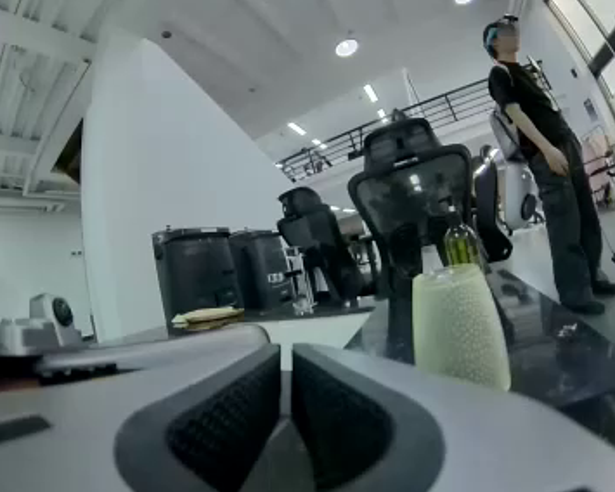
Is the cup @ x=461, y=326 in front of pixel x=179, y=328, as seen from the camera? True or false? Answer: true
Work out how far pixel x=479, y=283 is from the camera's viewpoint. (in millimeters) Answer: 185mm
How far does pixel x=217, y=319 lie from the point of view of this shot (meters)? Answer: 0.811m
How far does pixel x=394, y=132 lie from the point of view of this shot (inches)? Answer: 37.7in
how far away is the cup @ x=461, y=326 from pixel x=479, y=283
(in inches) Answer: 1.4in
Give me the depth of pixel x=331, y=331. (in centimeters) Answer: 53.8cm
